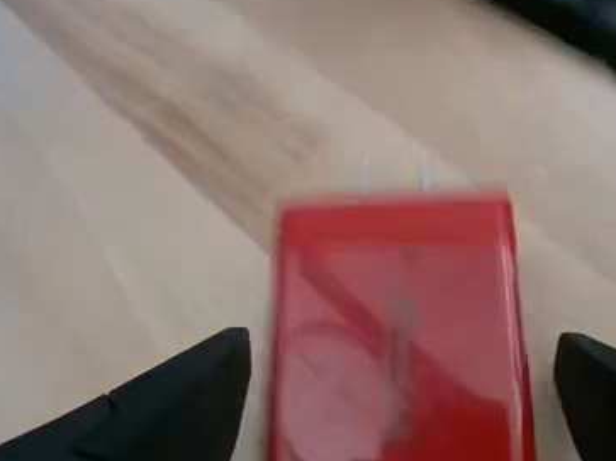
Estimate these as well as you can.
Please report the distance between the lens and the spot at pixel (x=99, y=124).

approx. 16.3 cm

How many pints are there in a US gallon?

There are eight pints in a US gallon.

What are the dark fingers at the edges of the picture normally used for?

They are normally used for grasping and holding objects.

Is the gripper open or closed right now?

It's open.

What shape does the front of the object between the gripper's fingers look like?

It looks roughly rectangular with fairly straight edges.

